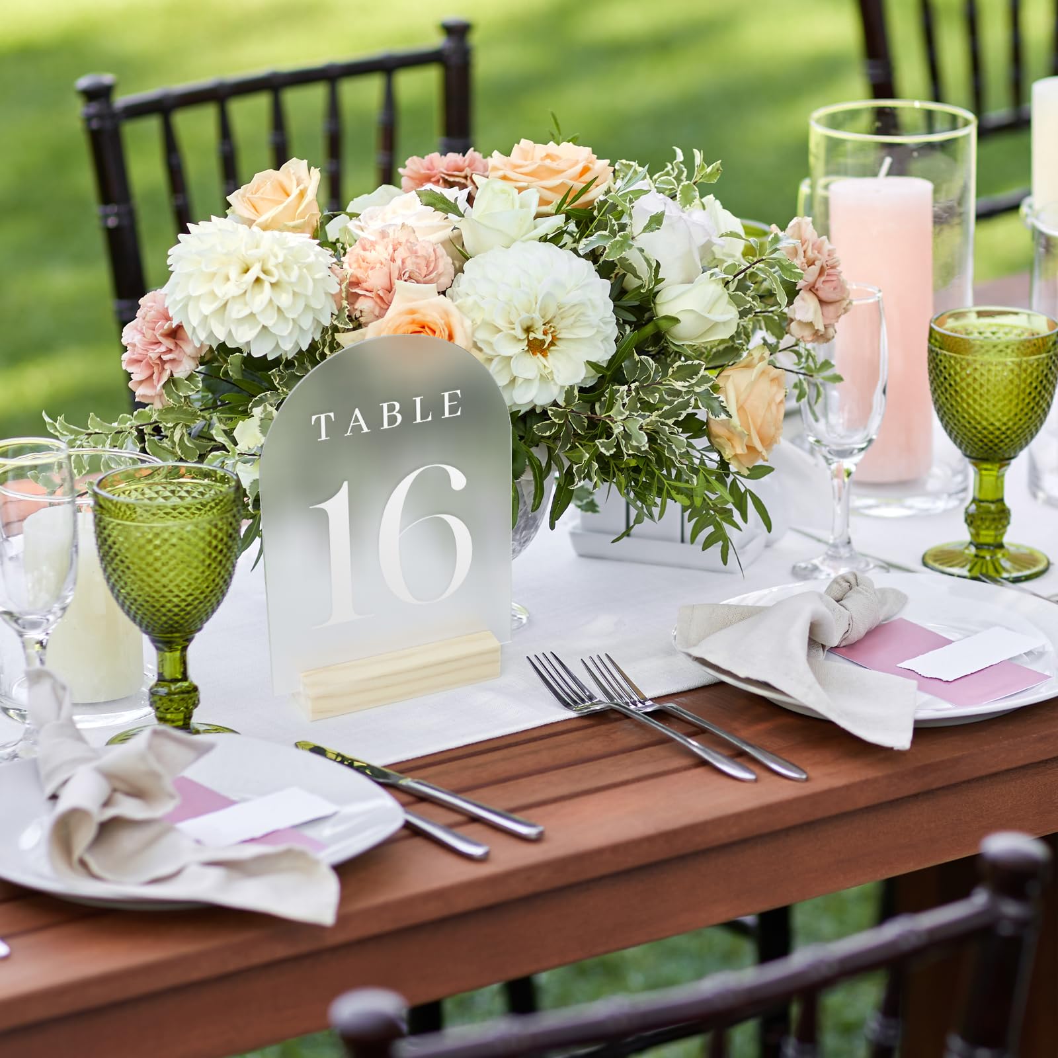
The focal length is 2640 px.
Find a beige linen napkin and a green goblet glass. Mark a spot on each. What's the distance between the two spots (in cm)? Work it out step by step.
Beige linen napkin: pixel (141, 833), depth ≈ 139.0 cm
Green goblet glass: pixel (168, 565), depth ≈ 150.1 cm
Gap in the image plane ≈ 14.0 cm
Depth gap = 150.1 - 139.0 = 11.1 cm
Distance = sqrt(gap in the image plane^2 + depth gap^2) = sqrt(14.0^2 + 11.1^2) = 17.9 cm
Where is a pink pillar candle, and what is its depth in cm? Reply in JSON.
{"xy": [906, 287], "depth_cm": 200.6}
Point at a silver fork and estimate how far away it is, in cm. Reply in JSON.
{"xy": [594, 703], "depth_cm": 161.8}
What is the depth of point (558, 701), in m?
1.632
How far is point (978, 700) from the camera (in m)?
1.578
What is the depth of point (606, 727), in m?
1.594
